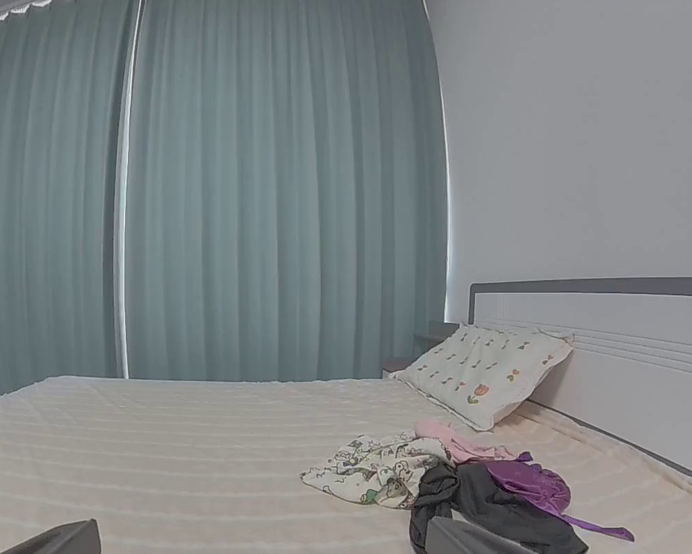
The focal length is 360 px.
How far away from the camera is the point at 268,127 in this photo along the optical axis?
6.251 ft

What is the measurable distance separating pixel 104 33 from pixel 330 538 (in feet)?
8.963

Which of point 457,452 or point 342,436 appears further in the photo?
point 342,436

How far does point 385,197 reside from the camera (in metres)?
2.034

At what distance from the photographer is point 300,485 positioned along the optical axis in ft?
2.031

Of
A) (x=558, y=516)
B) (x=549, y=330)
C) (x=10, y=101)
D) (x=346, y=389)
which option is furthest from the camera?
(x=10, y=101)

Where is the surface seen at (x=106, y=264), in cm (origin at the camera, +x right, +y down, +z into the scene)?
(-126.2, -11.3, 166.3)

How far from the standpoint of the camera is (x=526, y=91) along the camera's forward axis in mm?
1377

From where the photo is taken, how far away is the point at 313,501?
0.560m

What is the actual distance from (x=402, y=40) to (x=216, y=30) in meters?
1.105

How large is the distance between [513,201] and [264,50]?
1561 millimetres

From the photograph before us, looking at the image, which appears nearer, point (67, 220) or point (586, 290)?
point (586, 290)

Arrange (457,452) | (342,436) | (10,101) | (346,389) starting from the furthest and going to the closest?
1. (10,101)
2. (346,389)
3. (342,436)
4. (457,452)

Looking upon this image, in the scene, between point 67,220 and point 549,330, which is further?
point 67,220

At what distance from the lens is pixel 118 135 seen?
1.715 meters

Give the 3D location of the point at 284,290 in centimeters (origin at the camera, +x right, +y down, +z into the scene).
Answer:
(-31.9, 6.8, 187.0)

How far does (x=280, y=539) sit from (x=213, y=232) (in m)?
1.623

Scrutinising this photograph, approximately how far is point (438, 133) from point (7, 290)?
2.686 metres

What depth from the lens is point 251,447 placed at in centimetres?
78.2

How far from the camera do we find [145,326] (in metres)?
1.696

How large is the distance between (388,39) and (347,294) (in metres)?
1.583

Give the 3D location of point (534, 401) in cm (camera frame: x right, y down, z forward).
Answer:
(70.3, 41.8, 122.4)

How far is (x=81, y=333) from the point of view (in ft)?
5.260
